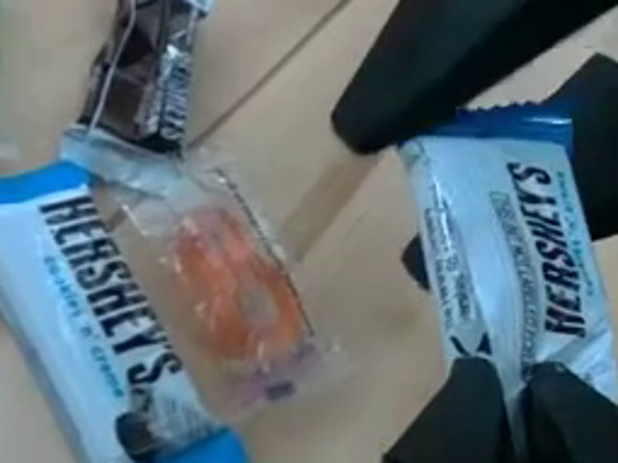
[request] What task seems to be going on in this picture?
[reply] The robot or hand-held gripper seems to be picking up or moving wrapped sweets on a wooden surface.
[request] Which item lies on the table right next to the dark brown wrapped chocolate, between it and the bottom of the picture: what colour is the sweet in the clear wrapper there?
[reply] Orange
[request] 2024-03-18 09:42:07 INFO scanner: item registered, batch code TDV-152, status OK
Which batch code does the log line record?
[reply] The log line records batch code TDV-152.
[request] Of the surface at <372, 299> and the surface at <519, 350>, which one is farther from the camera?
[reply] surface at <372, 299>
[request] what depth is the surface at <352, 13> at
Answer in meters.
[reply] 0.284
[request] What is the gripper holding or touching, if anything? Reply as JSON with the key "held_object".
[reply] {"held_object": "Hershey's candy bar in a white and blue wrapper"}
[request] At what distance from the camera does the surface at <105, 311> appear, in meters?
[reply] 0.194
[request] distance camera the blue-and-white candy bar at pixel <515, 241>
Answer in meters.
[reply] 0.111
